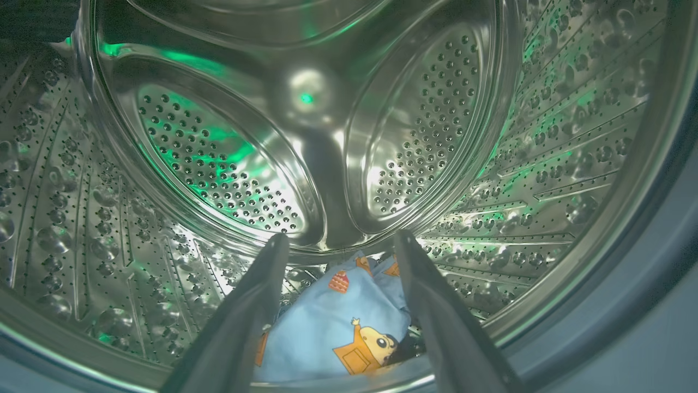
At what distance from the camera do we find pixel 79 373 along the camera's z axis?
0.131 metres

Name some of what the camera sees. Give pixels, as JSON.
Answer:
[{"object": "light blue garment", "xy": [338, 328]}]
